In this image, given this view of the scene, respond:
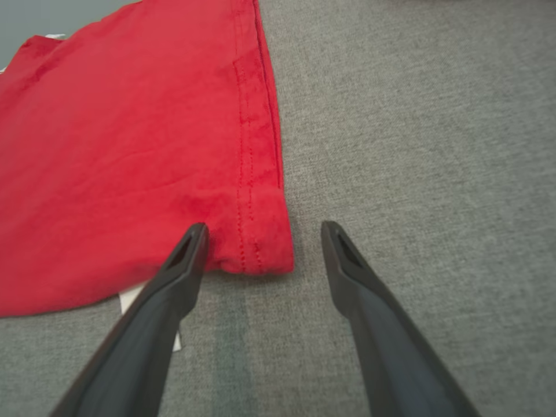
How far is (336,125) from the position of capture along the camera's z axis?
134 millimetres

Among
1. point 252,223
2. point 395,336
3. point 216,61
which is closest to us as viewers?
point 395,336

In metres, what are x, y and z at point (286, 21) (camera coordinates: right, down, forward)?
(0.006, -0.125, 0.187)

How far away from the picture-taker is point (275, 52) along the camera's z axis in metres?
0.171

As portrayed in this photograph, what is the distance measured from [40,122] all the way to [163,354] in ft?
0.683

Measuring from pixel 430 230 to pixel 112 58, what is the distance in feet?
0.810

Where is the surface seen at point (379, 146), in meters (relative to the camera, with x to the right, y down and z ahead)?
(0.043, -0.026, 0.125)

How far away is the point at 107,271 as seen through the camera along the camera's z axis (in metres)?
0.117

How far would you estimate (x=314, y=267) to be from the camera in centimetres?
10.8

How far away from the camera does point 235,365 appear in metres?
0.099

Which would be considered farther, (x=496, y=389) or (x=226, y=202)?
(x=226, y=202)

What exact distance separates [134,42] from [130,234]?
177mm

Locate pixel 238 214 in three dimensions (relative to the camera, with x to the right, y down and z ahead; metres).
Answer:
(-0.016, 0.002, 0.114)

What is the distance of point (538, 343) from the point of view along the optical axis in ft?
0.287

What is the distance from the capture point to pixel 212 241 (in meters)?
0.112

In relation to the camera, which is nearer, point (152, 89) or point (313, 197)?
point (313, 197)

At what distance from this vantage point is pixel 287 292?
0.350 feet

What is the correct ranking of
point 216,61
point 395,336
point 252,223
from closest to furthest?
1. point 395,336
2. point 252,223
3. point 216,61

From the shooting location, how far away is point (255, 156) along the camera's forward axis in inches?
5.17

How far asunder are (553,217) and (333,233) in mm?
76

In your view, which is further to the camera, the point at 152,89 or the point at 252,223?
the point at 152,89

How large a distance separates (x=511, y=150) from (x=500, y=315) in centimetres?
6.4

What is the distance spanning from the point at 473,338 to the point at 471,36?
0.470 feet
